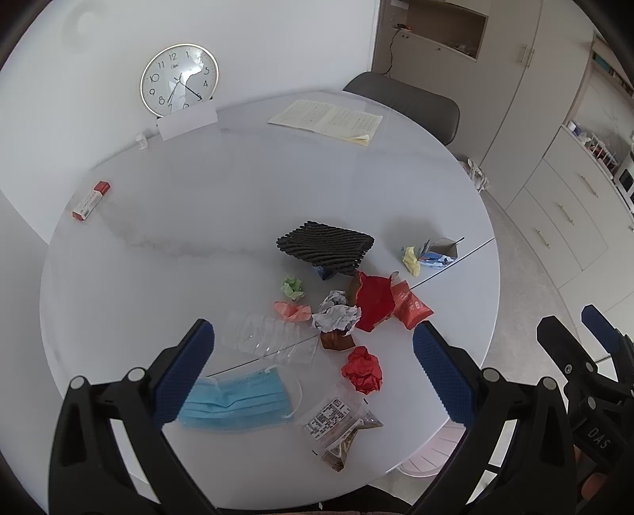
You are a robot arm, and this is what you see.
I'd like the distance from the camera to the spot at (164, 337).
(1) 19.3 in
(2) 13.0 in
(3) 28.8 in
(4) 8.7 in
2
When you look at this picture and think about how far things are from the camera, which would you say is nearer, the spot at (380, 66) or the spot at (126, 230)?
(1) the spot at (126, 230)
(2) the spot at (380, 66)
1
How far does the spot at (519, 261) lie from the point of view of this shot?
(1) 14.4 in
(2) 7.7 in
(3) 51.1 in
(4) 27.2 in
3
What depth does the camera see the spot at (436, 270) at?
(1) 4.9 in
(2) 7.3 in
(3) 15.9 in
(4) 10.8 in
3
